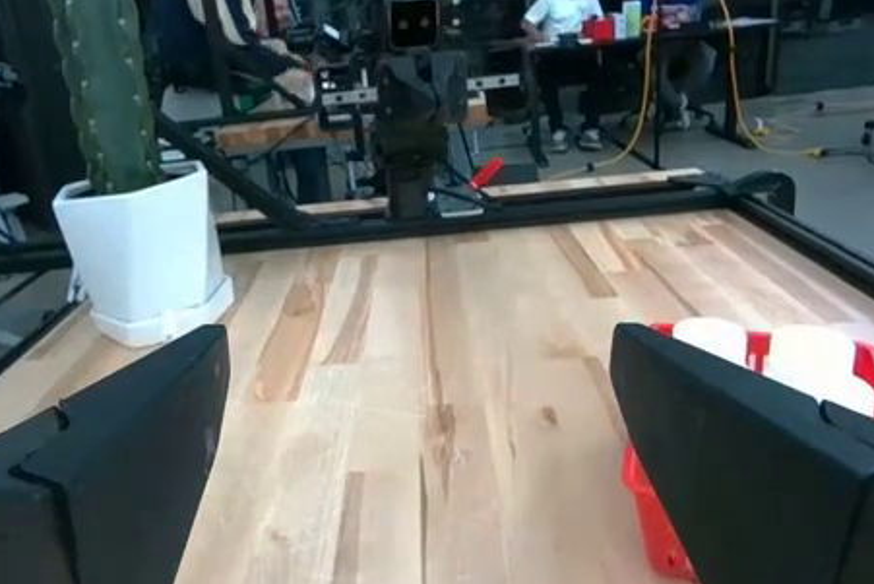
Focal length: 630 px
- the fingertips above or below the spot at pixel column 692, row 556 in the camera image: above
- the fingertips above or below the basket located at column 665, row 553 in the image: above
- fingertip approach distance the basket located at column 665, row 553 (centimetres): 11.8
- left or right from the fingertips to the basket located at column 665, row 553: right
